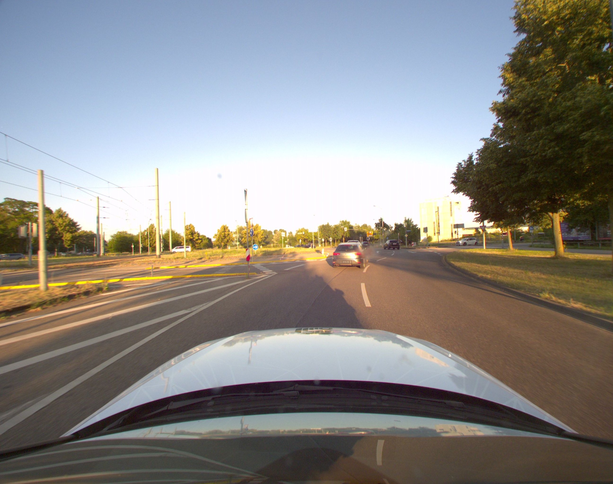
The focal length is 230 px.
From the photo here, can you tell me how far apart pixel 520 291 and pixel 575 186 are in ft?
27.6

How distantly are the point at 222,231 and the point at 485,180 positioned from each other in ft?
250

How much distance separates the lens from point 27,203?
5419 centimetres

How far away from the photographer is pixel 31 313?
491 cm

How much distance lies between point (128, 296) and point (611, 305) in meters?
11.5

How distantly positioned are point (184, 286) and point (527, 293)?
33.4ft

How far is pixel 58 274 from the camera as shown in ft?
40.5

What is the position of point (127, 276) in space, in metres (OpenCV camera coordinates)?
(-8.41, 1.61, 10.50)

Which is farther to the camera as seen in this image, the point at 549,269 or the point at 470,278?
the point at 549,269

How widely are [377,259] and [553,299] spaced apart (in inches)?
489

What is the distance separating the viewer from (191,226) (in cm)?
7558

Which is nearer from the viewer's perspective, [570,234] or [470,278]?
[470,278]

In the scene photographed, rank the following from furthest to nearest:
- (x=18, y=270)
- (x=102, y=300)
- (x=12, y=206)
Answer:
(x=12, y=206), (x=18, y=270), (x=102, y=300)

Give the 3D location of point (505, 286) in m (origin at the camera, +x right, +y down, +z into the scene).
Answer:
(5.91, 1.38, 6.94)

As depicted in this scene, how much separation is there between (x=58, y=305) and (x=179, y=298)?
8.58 feet

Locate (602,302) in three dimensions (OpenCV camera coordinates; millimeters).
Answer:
(6415, 1343, 5042)

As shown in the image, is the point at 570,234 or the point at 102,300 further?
the point at 570,234

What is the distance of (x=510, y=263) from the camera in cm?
1287

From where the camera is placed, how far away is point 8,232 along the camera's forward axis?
49573mm

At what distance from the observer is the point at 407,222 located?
59977 mm

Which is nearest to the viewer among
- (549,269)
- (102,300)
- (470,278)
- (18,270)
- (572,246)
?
(102,300)

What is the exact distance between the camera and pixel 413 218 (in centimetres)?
5974

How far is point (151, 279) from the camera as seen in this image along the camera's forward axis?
946 centimetres
